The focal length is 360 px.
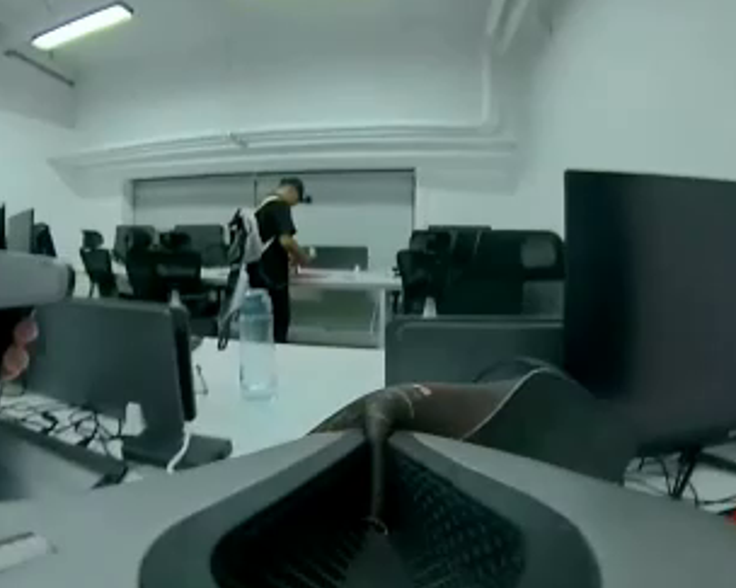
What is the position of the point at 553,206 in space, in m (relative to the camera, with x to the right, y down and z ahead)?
(1.390, -0.636, 2.484)

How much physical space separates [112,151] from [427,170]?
3.516 meters

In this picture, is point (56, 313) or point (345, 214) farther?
point (345, 214)

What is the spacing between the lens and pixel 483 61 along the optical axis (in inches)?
104.16

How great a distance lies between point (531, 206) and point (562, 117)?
921 mm

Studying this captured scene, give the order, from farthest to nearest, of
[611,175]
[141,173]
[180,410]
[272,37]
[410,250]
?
[141,173]
[272,37]
[410,250]
[180,410]
[611,175]

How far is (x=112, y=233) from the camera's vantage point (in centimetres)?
409.9

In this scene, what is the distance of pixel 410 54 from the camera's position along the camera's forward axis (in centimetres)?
298.3

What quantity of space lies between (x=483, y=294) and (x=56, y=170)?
5.314 metres

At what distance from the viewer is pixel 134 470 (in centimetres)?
53.4

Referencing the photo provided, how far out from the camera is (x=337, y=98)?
319.0 centimetres

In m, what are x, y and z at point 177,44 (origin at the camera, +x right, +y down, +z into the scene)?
(-2.164, -2.734, 3.261)

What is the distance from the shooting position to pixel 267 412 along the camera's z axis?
787mm

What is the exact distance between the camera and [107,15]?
6.525 feet

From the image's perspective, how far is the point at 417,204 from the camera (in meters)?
3.482

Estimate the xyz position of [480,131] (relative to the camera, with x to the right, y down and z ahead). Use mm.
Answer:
(969, -1385, 2846)

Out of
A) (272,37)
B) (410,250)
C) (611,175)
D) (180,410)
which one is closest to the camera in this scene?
(611,175)

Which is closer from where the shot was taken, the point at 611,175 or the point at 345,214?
the point at 611,175

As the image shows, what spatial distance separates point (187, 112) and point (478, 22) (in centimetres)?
317.2

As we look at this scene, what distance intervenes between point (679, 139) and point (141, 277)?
3489mm

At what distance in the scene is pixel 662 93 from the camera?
1.121m

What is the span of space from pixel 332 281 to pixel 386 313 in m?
0.539

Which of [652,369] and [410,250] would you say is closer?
[652,369]
